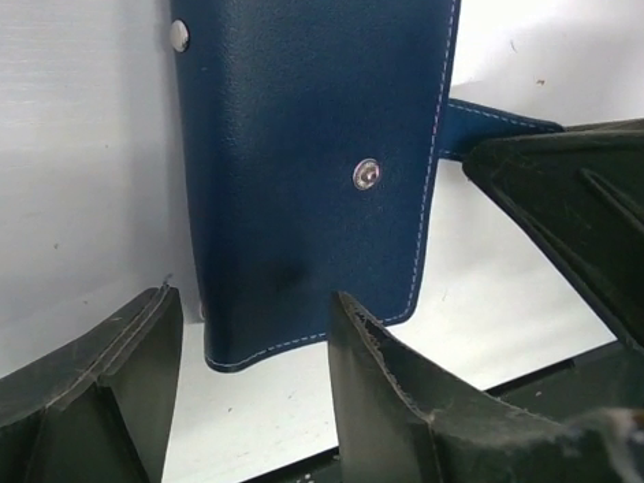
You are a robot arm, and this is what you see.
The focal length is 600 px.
> Need depth of the spot at pixel (465, 149) from the camera.
The camera is 192mm from the spot at pixel (465, 149).
> distance from camera to the spot at pixel (544, 289)?
281mm.
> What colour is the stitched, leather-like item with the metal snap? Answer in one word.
Blue
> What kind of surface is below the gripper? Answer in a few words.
A flat white surface
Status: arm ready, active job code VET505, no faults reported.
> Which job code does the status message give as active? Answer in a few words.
VET505
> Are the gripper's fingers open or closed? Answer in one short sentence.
The gripper's fingers are open.
